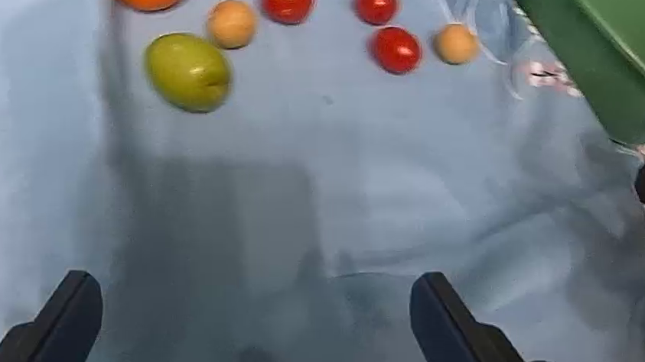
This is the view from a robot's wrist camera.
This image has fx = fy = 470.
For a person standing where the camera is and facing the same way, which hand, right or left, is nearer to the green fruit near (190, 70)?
left
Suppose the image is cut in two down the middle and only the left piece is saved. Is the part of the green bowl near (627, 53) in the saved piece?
no
